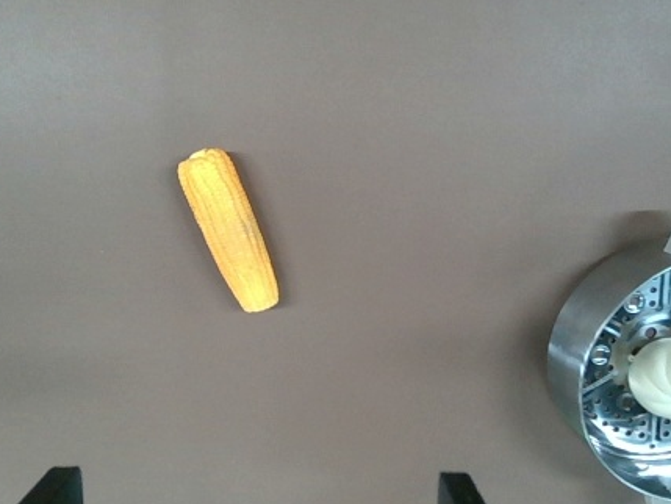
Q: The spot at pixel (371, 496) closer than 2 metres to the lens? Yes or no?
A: yes
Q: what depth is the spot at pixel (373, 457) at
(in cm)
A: 63.1 centimetres, roughly.
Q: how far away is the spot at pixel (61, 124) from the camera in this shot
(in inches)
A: It's roughly 21.6 inches from the lens.
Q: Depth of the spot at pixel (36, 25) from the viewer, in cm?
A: About 53.1 centimetres.
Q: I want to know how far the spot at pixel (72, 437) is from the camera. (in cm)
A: It's 61.2 centimetres away.
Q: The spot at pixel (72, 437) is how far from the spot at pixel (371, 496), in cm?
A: 32.1 centimetres or so.
